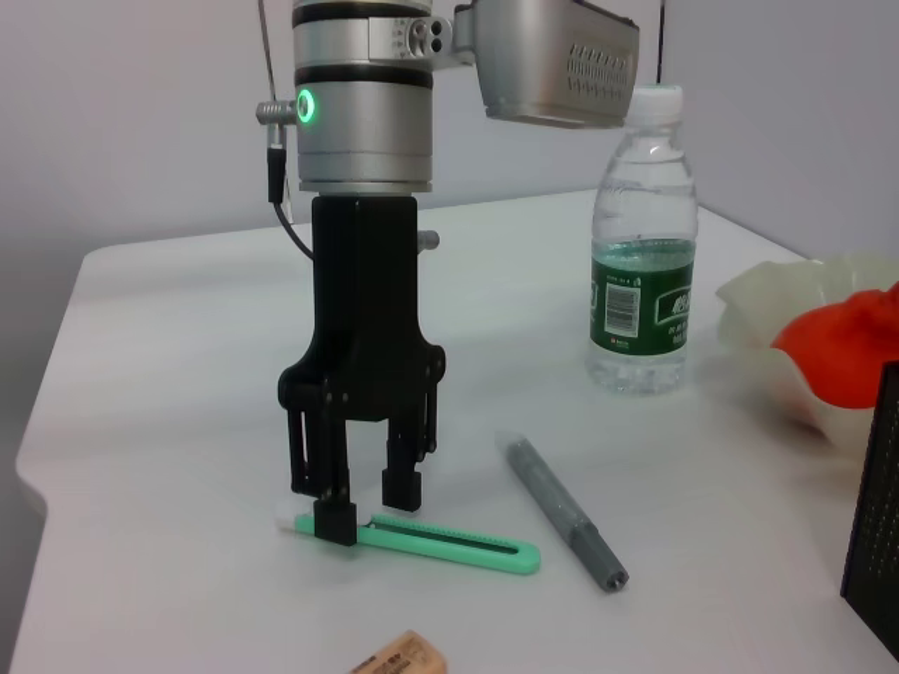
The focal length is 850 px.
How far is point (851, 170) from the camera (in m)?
0.66
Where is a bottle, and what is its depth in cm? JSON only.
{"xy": [642, 253], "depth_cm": 48.7}
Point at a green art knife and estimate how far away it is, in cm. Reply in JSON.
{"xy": [450, 545], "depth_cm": 38.9}
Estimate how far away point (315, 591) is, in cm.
37.6
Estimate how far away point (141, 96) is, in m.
0.80
